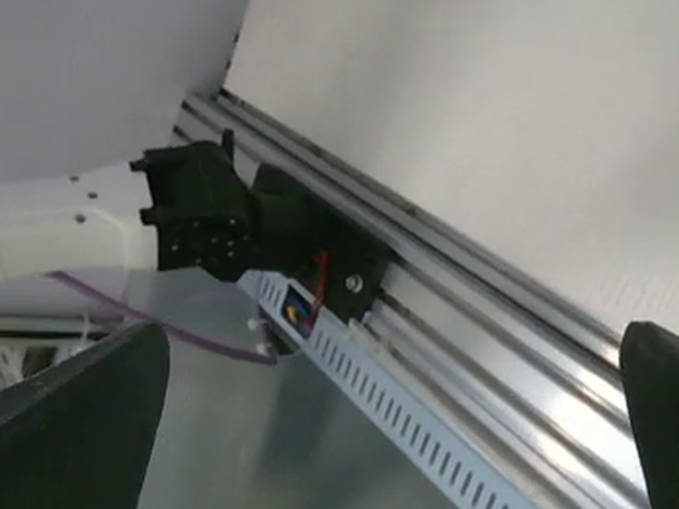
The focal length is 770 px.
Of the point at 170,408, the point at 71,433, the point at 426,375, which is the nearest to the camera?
the point at 71,433

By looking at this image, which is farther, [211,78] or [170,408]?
[211,78]

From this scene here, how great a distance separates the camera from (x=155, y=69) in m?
0.846

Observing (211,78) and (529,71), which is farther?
(211,78)

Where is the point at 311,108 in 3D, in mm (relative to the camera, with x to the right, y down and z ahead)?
(-24, -127, 661)

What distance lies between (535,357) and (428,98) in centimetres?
20.3

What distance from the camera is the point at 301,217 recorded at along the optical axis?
61.5 cm

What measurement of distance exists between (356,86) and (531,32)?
17.8cm

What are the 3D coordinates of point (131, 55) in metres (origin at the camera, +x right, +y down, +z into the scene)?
(-0.220, -0.212, 0.827)

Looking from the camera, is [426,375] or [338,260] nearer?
[426,375]

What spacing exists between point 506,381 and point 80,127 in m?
0.566

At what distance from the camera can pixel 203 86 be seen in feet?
2.900

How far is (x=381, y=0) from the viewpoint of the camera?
1.958 ft

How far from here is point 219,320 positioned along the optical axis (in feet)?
2.486

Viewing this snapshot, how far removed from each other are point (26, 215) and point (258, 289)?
9.22 inches

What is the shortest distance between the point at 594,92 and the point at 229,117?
430 mm

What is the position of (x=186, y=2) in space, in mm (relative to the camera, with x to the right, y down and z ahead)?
(-164, -271, 829)

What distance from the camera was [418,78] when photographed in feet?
1.815

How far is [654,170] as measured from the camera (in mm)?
398

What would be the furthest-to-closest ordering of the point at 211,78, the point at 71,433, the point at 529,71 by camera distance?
1. the point at 211,78
2. the point at 529,71
3. the point at 71,433

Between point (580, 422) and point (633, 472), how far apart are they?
41mm

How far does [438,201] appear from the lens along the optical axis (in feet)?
1.737

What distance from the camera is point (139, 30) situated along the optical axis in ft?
2.685
